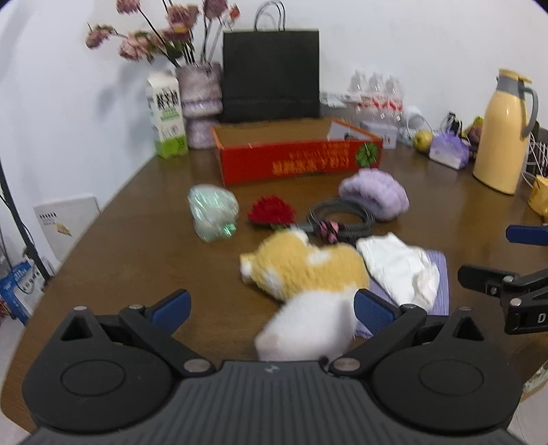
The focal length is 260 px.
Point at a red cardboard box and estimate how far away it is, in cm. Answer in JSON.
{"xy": [278, 149], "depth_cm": 41.5}
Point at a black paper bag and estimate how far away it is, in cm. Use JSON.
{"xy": [271, 70], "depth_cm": 56.3}
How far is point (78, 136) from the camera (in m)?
0.681
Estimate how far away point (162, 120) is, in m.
0.558
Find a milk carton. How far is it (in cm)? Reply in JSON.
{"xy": [162, 88], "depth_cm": 51.9}
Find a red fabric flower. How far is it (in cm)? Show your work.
Pixel: (271, 209)
Edge pixels: (251, 209), (294, 210)
Size in the image = √((294 - 251)² + (210 - 209)²) = 43 px
Physical size ≈ 5.3 cm
Depth = focal length · physical size / size in the image = 260 · 5.3 / 43 = 32.0 cm
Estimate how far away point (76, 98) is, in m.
0.604
